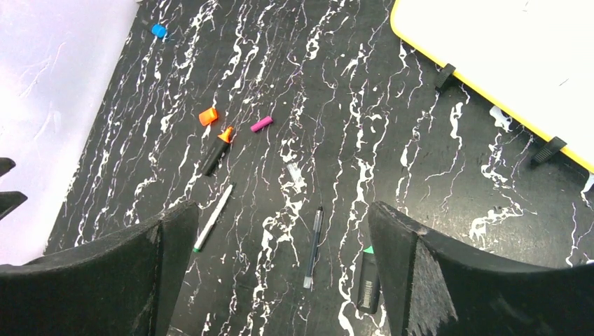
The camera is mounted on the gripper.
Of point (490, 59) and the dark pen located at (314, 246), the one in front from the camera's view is point (490, 59).
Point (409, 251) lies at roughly 9.6 cm from the camera.
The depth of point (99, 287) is 7.5 cm.
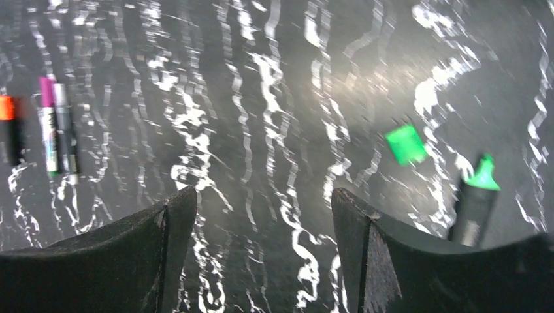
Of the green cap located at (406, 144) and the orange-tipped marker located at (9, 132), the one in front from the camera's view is the green cap.
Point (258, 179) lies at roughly 32.5 cm from the camera.
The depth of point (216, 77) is 32.0 cm.
